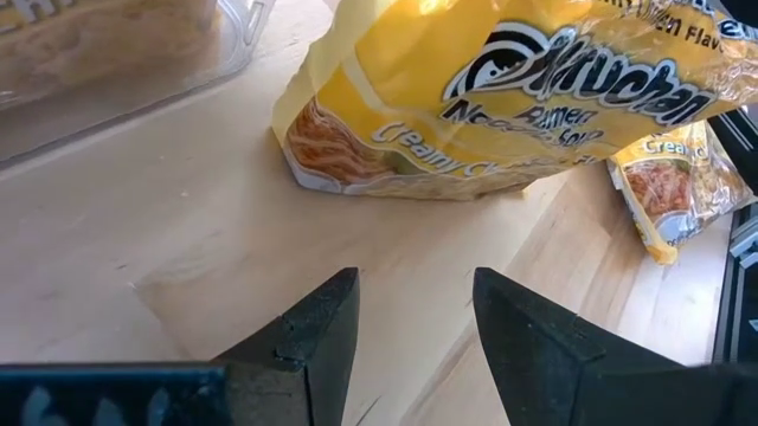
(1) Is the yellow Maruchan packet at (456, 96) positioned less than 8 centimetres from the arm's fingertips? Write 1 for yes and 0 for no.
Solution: 1
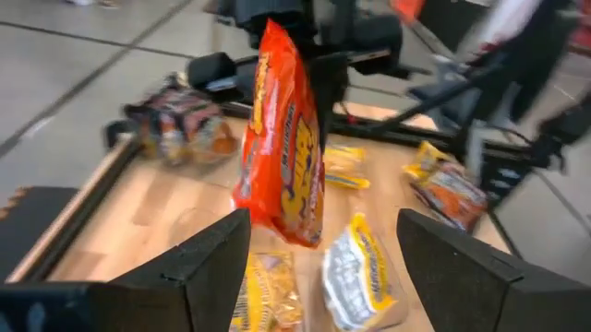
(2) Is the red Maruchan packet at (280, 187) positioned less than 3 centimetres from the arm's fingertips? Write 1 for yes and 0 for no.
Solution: 0
